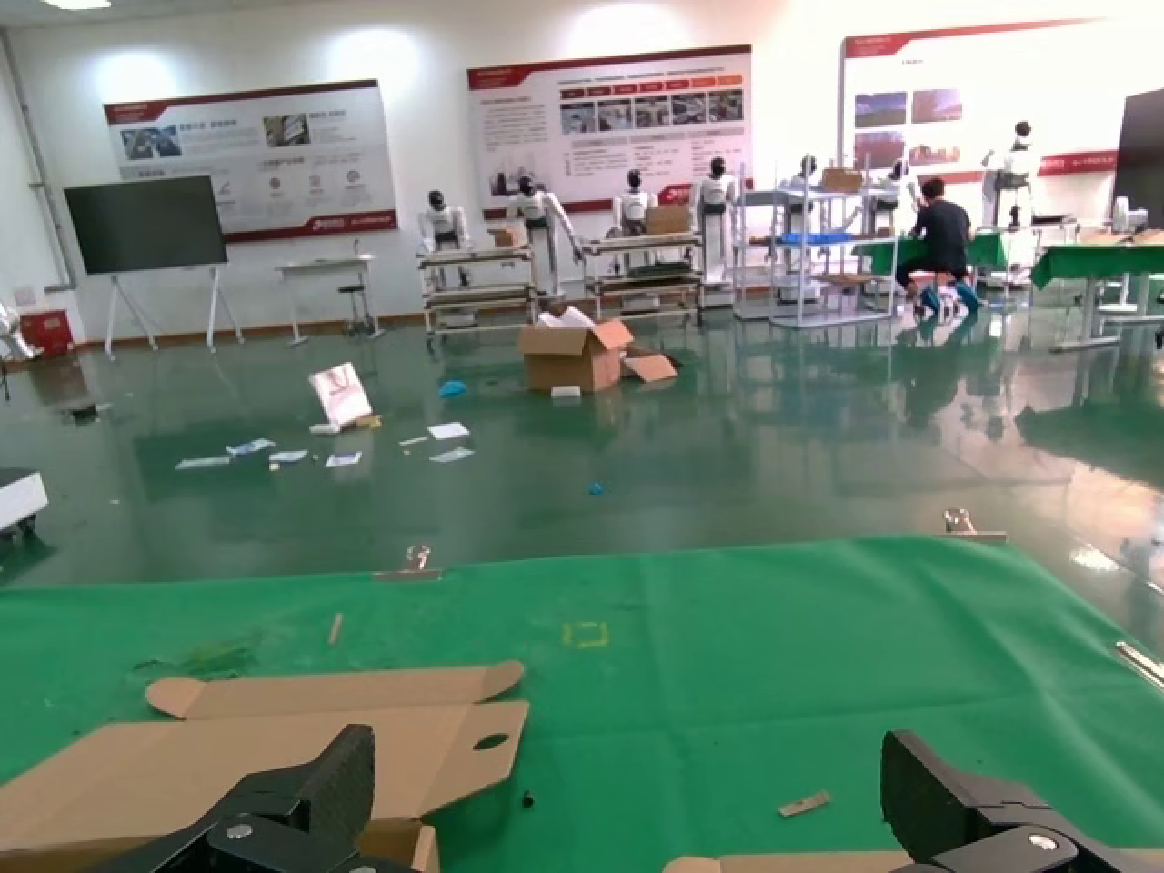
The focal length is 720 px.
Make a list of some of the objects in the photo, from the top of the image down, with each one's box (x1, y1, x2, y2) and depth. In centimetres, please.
1. wall poster board: [840, 20, 1164, 182]; 629.9 cm
2. wall poster board: [467, 45, 751, 216]; 673.3 cm
3. wall poster board: [105, 80, 398, 242]; 659.1 cm
4. humanoid robot: [982, 122, 1040, 229]; 628.1 cm
5. humanoid robot: [689, 156, 737, 284]; 653.1 cm
6. humanoid robot: [871, 158, 922, 235]; 630.5 cm
7. brown cardboard box: [822, 167, 864, 193]; 596.1 cm
8. humanoid robot: [613, 169, 658, 273]; 677.6 cm
9. black television screen: [65, 176, 227, 275]; 639.3 cm
10. humanoid robot: [507, 176, 582, 296]; 668.7 cm
11. humanoid robot: [418, 191, 471, 289]; 672.2 cm
12. brown cardboard box: [646, 206, 691, 235]; 664.2 cm
13. brown cardboard box: [489, 227, 518, 247]; 621.9 cm
14. red box: [20, 309, 75, 358]; 629.9 cm
15. brown cardboard box: [518, 320, 633, 393]; 415.9 cm
16. brown cardboard box: [0, 662, 527, 873]; 48.5 cm

